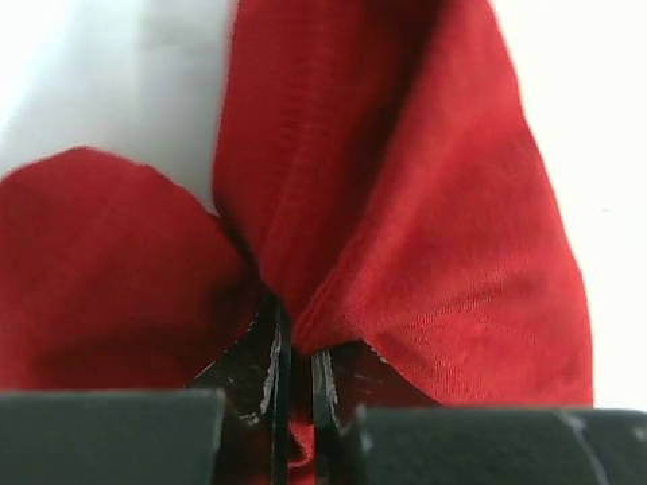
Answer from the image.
Ranking point (7, 275) and point (500, 352) by distance from the camera, which comes out farther?
point (500, 352)
Ranking point (239, 449) and point (37, 73) by distance from the camera, which comes out farther?
point (37, 73)
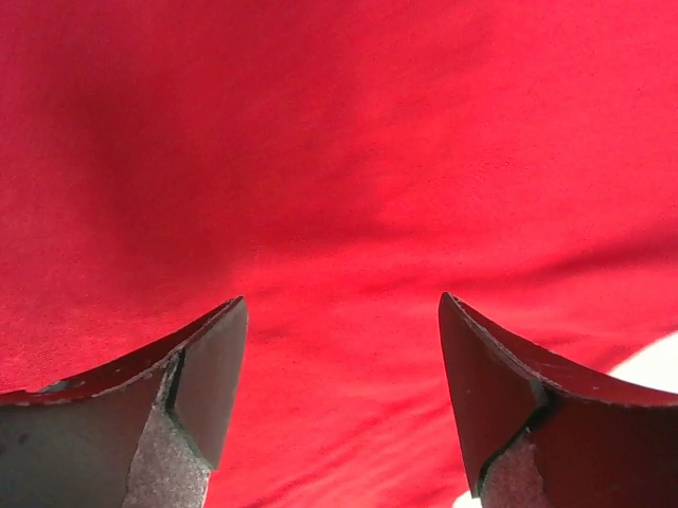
Ranking point (630, 386) and point (488, 311) by distance from the camera, which comes out farther?
point (488, 311)
Ranking point (525, 276) and point (474, 238) by distance from the camera, which comes out farther?
point (525, 276)
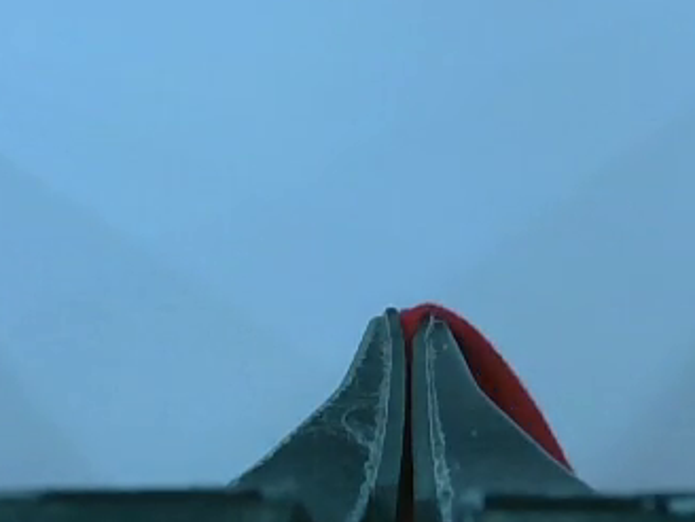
Ranking point (390, 383) and point (229, 217) by distance from the camera, which comes out farther?
point (229, 217)
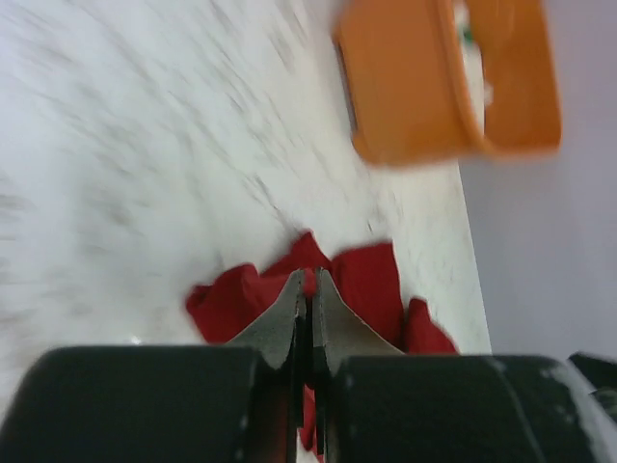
Ranking point (467, 204) and point (137, 186) by distance from the camera, which comes out farther?
point (467, 204)
